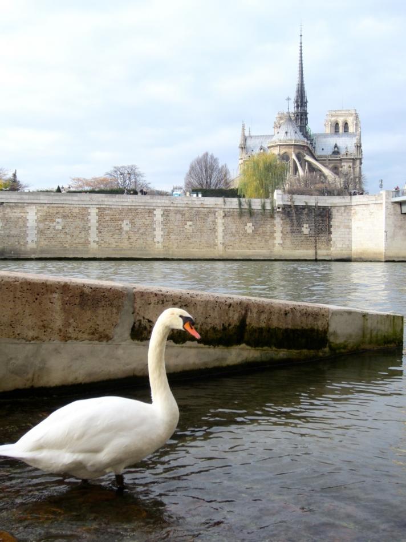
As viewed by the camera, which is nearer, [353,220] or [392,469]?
[392,469]

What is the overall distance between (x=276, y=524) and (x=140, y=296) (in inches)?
101

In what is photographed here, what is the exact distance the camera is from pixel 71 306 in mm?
4602

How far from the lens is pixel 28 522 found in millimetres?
2711

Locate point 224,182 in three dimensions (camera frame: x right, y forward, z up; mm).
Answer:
(2712, 77312, 11244)

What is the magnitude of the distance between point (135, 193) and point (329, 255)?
19782 mm

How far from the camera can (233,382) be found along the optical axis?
531 centimetres

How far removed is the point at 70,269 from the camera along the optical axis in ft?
77.6

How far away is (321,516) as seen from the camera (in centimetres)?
285

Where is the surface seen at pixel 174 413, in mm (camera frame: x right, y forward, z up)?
(-144, 3100, -726)

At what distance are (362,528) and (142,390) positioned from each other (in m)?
2.51

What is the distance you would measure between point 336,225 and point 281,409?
35672mm

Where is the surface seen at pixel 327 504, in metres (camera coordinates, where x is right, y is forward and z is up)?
(0.61, 2.97, -1.14)

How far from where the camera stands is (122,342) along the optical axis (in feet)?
16.1

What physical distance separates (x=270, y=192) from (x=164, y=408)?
42.8 meters

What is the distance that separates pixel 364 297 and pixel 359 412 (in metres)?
8.75

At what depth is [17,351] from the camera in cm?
443

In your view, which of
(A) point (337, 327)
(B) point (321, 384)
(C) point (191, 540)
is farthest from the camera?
(A) point (337, 327)

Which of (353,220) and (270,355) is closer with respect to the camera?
(270,355)

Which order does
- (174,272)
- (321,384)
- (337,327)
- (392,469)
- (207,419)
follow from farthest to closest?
(174,272), (337,327), (321,384), (207,419), (392,469)

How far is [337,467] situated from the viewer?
3.45 m

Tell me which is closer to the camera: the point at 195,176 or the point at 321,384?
the point at 321,384

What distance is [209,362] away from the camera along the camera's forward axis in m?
5.49
